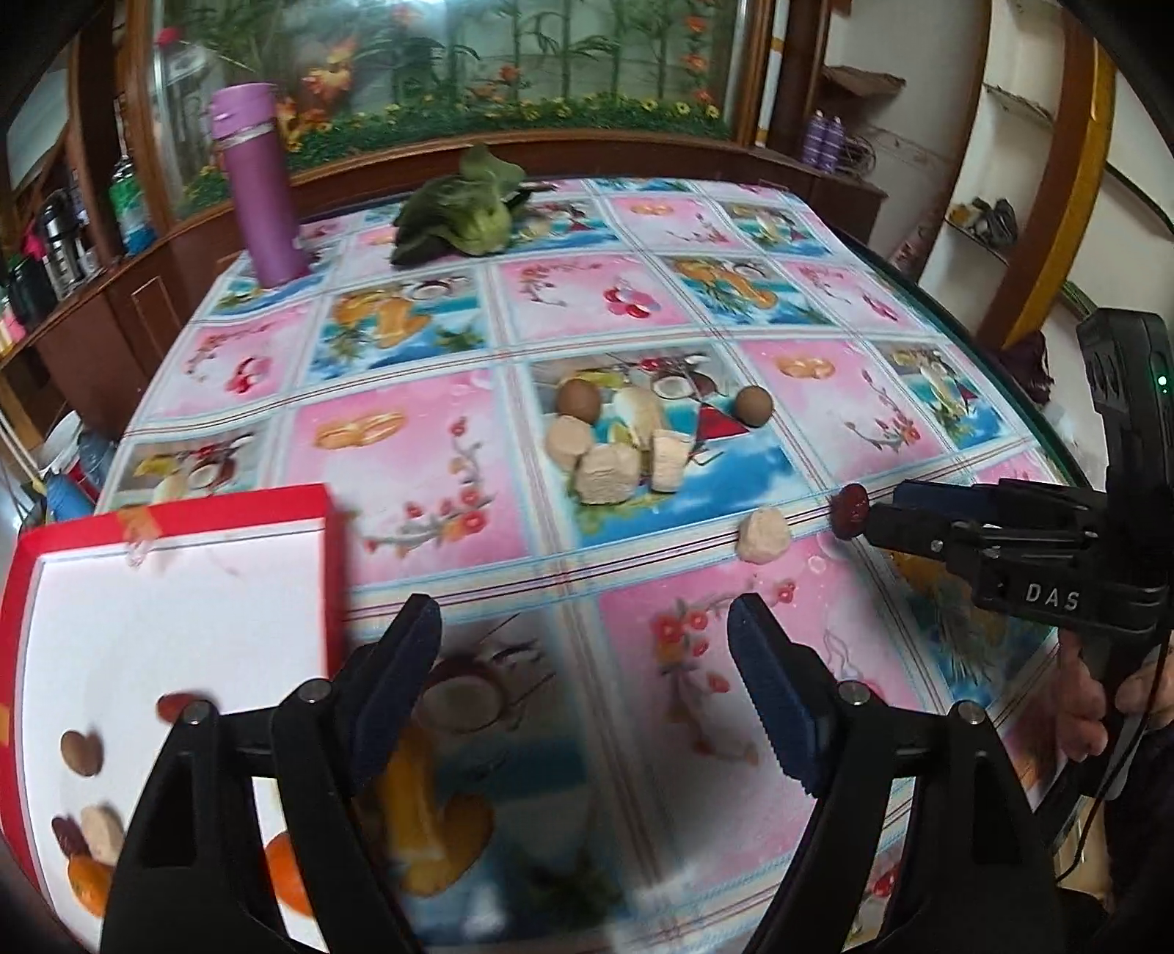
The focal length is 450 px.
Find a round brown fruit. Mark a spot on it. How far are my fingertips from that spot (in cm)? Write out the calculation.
Where the fingertips would meet: pixel (581, 601), depth ≈ 13.1 cm
Round brown fruit: pixel (577, 398), depth ≈ 22.0 cm
Ahead = object depth - fingertip depth = 22.0 - 13.1 = 8.9 cm
Right of the fingertips ≈ -0.2 cm
Down from the fingertips ≈ -7.7 cm
Total distance = √(ahead² + right² + down²) = √(8.9² + (-0.2)² + (-7.7)²) = 11.8 cm
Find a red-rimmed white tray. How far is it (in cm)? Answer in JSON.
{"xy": [242, 577], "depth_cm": 15.9}
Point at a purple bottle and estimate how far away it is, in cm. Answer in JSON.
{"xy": [271, 256], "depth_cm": 31.9}
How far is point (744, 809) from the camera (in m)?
0.123
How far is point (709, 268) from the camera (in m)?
0.370
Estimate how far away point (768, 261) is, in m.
0.400
